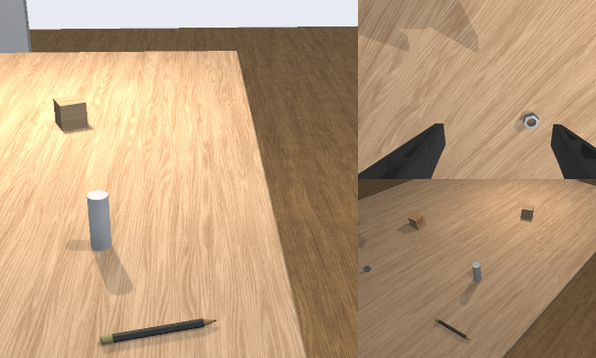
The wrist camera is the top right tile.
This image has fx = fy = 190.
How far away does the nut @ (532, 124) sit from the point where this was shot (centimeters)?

25.4 cm, roughly.

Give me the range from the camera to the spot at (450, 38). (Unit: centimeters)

It's about 23.6 cm away.

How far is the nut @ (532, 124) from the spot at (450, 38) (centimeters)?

Looks like 15.6 cm.

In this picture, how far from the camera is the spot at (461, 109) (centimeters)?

Depth: 26.7 cm.

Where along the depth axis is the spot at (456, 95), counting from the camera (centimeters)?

Maybe 26.0 cm.

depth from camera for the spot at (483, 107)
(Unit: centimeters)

The depth is 26.1 cm.

